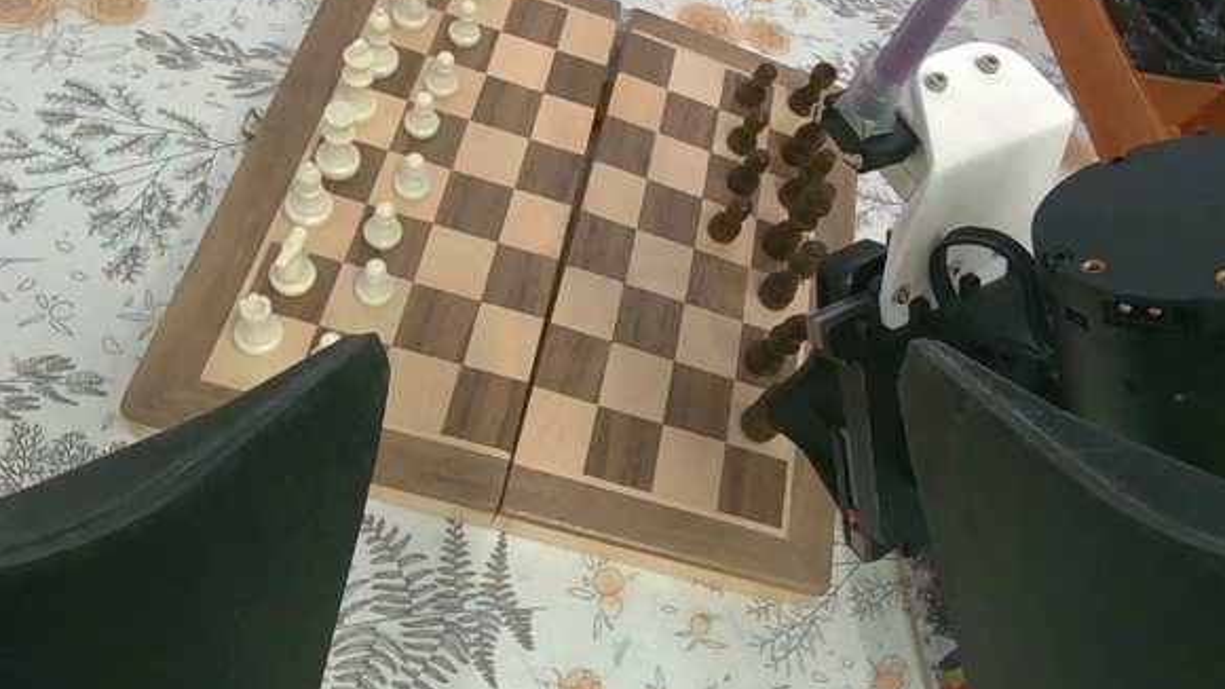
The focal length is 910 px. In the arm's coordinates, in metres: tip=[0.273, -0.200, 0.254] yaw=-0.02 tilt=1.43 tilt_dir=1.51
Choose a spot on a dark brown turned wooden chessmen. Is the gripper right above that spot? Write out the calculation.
Dark brown turned wooden chessmen: at (778, 290)
Spot straight below the gripper: (449, 615)
Offset right in the picture ~ 0.131 m
Offset up in the picture ~ 0.147 m
Picture right, in the arm's axes = (cos(yaw), sin(yaw)) = (cos(-0.02), sin(-0.02)) = (1.000, -0.020)
Picture up, in the arm's axes = (-sin(yaw), cos(yaw)) = (0.020, 1.000)
Move = offset right * picture right + offset up * picture up = 0.131 * (1.000, -0.020) + 0.147 * (0.020, 1.000) = (0.134, 0.144) m
Goal = tip + move = (0.273, -0.200) + (0.134, 0.144) = (0.407, -0.056) m
Distance to move = sqrt(0.134**2 + 0.144**2) = 0.197 m
Lined up (within 0.02 m)? 0.197 >= 0.02, so no
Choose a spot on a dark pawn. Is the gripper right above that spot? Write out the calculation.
Dark pawn: at (727, 222)
Spot straight below the gripper: (449, 615)
Offset right in the picture ~ 0.106 m
Offset up in the picture ~ 0.180 m
Picture right, in the arm's axes = (cos(yaw), sin(yaw)) = (cos(-0.02), sin(-0.02)) = (1.000, -0.020)
Picture up, in the arm's axes = (-sin(yaw), cos(yaw)) = (0.020, 1.000)
Move = offset right * picture right + offset up * picture up = 0.106 * (1.000, -0.020) + 0.180 * (0.020, 1.000) = (0.110, 0.178) m
Goal = tip + move = (0.273, -0.200) + (0.110, 0.178) = (0.383, -0.022) m
Distance to move = sqrt(0.110**2 + 0.178**2) = 0.209 m
Lined up (within 0.02 m)? 0.209 >= 0.02, so no
